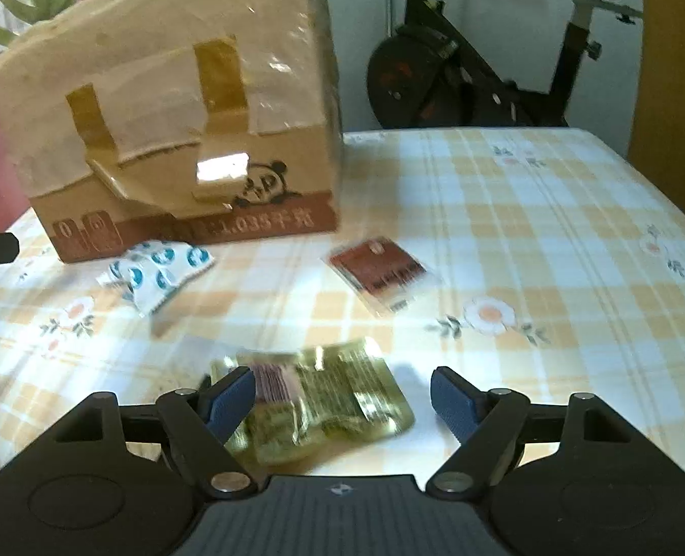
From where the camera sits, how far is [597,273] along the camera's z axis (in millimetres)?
217

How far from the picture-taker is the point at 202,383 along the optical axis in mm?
193

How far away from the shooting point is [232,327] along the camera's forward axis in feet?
0.745

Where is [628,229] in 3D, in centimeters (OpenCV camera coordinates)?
(23.6, -4.0, 24.7)

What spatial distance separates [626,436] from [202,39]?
269 mm

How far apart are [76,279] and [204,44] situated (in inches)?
9.67

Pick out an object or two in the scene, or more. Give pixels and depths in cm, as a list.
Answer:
- small dark red sachet (378,270): 24.6 cm
- yellow-checked floral tablecloth (523,208): 28.8 cm
- flat gold foil snack packet (324,396): 17.2 cm

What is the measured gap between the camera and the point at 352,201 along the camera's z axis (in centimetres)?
32.5

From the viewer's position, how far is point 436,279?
23.5cm

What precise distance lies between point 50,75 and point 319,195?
9.21 inches

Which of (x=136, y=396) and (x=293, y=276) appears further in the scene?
(x=293, y=276)

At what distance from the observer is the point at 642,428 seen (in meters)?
0.132

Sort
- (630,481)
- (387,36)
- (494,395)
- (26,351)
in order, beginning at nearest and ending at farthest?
(630,481) → (494,395) → (26,351) → (387,36)

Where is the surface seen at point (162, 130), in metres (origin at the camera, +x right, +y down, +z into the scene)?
(-0.125, -0.103, 0.229)

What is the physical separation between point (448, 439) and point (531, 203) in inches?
8.89

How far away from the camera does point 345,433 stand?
15.9cm

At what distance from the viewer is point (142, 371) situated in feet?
0.678

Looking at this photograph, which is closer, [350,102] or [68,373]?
[68,373]
